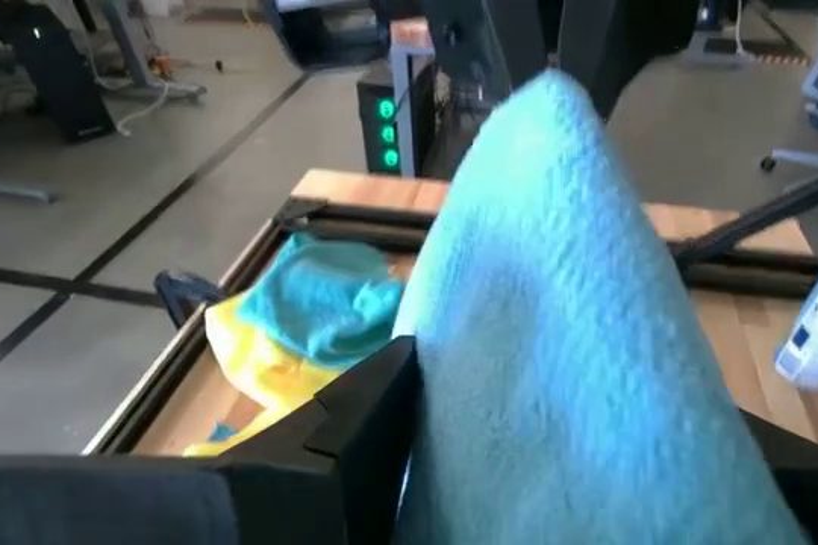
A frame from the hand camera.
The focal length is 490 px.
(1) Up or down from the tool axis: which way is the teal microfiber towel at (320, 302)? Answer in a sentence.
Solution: Move down.
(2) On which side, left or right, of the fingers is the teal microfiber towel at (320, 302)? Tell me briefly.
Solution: From what I can see, left.
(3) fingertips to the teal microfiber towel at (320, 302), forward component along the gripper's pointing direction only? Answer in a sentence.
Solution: It's 38.8 centimeters.
